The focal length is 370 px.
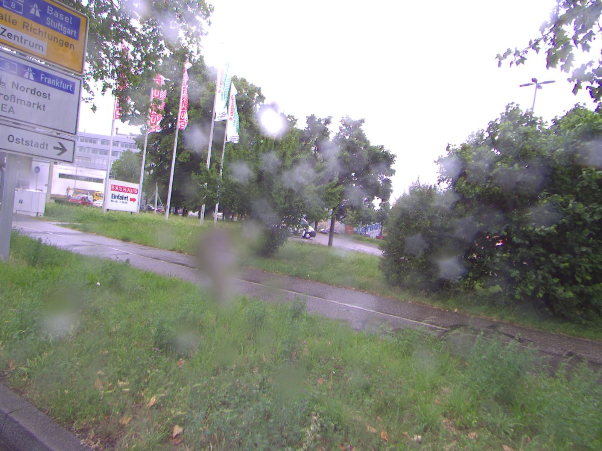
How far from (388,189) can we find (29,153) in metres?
16.5

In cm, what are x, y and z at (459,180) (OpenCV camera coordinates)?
(413, -113, 980)

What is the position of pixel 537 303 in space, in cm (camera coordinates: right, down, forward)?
(540, 172, 854)

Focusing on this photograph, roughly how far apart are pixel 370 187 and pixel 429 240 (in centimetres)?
935

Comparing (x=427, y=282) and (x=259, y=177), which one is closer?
(x=427, y=282)

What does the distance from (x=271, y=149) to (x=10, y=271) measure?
736 cm

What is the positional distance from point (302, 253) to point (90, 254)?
821cm

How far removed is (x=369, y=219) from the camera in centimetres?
6458

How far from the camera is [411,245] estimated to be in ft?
31.8

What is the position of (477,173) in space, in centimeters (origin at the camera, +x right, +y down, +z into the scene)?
(470, -132, 1004)

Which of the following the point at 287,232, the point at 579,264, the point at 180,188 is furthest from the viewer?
the point at 180,188

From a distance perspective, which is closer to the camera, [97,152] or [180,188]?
[97,152]

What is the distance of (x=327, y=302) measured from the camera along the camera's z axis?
25.1 feet

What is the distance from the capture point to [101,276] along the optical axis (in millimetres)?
6411

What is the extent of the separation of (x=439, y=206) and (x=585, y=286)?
338 cm

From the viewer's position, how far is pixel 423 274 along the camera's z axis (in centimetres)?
1026

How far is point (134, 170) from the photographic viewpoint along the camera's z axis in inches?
314

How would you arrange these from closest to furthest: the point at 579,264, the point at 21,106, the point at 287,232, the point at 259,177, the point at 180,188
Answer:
the point at 21,106 < the point at 579,264 < the point at 259,177 < the point at 287,232 < the point at 180,188

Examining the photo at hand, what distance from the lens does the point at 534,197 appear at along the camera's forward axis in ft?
30.0

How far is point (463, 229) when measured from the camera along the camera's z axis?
9.10 m

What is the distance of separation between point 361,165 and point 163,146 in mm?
35063

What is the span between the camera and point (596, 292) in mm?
7254

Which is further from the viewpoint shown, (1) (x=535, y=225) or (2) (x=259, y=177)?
(2) (x=259, y=177)
